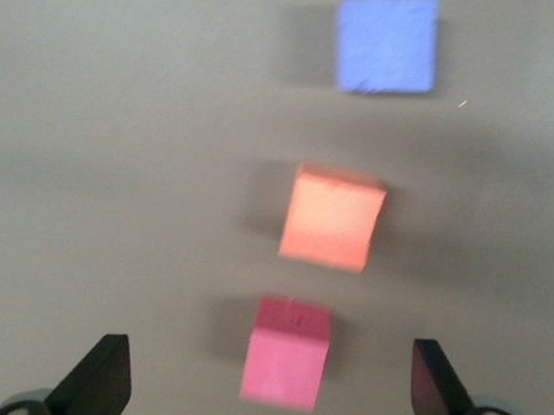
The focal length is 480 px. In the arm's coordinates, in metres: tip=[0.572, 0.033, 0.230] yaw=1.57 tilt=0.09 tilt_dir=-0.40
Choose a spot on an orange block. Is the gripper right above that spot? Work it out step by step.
Orange block: at (332, 219)
Where the gripper would land: (296, 225)
Error right in the picture: about 0.026 m
Error up in the picture: about 0.005 m
Picture right, in the arm's axes = (cos(yaw), sin(yaw)) = (cos(1.57), sin(1.57)) = (0.001, 1.000)
Picture up, in the arm's axes = (-sin(yaw), cos(yaw)) = (-1.000, 0.001)
Move = error right * picture right + error up * picture up = 0.026 * (0.001, 1.000) + 0.005 * (-1.000, 0.001) = (-0.005, 0.026) m
Target = tip + move = (0.572, 0.033) + (-0.005, 0.026) = (0.567, 0.059) m
Length of the move = sqrt((-0.005)^2 + 0.026^2) = 0.026 m
Lined up (within 0.02 m)? 0.026 >= 0.02, so no
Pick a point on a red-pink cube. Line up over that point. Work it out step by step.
Red-pink cube: at (287, 352)
Where the gripper would land: (296, 225)
Error right in the picture: about -0.010 m
Error up in the picture: about -0.102 m
Picture right, in the arm's axes = (cos(yaw), sin(yaw)) = (cos(1.57), sin(1.57)) = (0.001, 1.000)
Picture up, in the arm's axes = (-sin(yaw), cos(yaw)) = (-1.000, 0.001)
Move = error right * picture right + error up * picture up = -0.010 * (0.001, 1.000) + (-0.102) * (-1.000, 0.001) = (0.102, -0.010) m
Target = tip + move = (0.572, 0.033) + (0.102, -0.010) = (0.674, 0.023) m
Length of the move = sqrt(0.102^2 + (-0.010)^2) = 0.102 m
Lined up before the move (within 0.02 m)? 0.102 >= 0.02, so no
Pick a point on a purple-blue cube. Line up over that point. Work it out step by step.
Purple-blue cube: at (387, 46)
Where the gripper would land: (296, 225)
Error right in the picture: about 0.064 m
Error up in the picture: about 0.124 m
Picture right, in the arm's axes = (cos(yaw), sin(yaw)) = (cos(1.57), sin(1.57)) = (0.001, 1.000)
Picture up, in the arm's axes = (-sin(yaw), cos(yaw)) = (-1.000, 0.001)
Move = error right * picture right + error up * picture up = 0.064 * (0.001, 1.000) + 0.124 * (-1.000, 0.001) = (-0.124, 0.064) m
Target = tip + move = (0.572, 0.033) + (-0.124, 0.064) = (0.448, 0.097) m
Length of the move = sqrt((-0.124)^2 + 0.064^2) = 0.140 m
Lined up before the move (within 0.02 m)? 0.140 >= 0.02, so no
